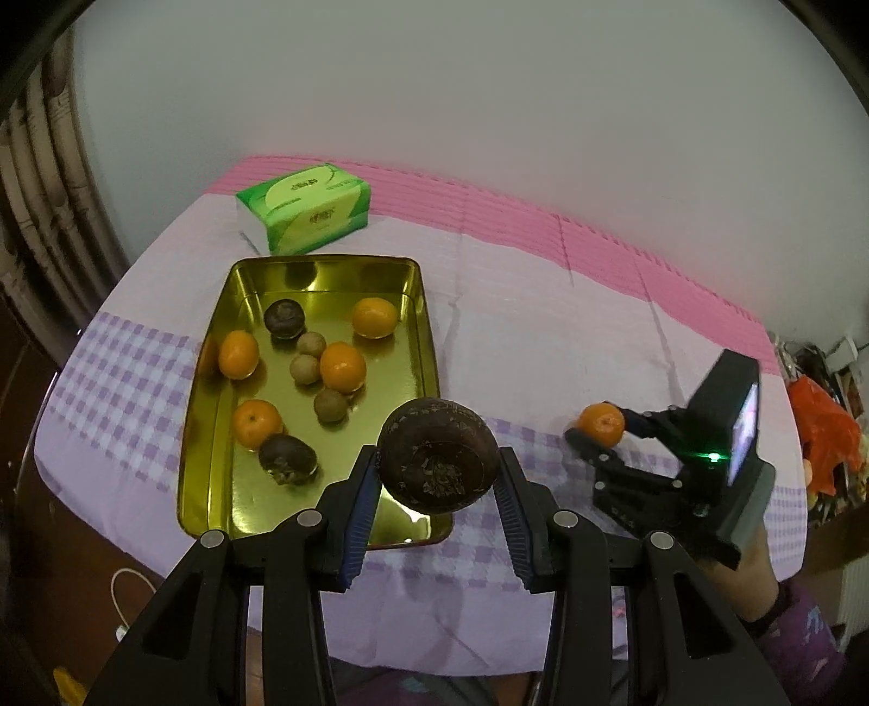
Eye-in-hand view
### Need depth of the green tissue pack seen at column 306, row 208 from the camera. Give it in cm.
29.7 centimetres

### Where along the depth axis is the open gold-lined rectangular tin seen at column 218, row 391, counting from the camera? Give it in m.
0.229 metres

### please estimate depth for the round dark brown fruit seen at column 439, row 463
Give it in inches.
4.0 inches

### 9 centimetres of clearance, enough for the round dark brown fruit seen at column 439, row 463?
yes

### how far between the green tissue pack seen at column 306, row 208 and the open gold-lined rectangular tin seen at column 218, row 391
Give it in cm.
20.0 centimetres

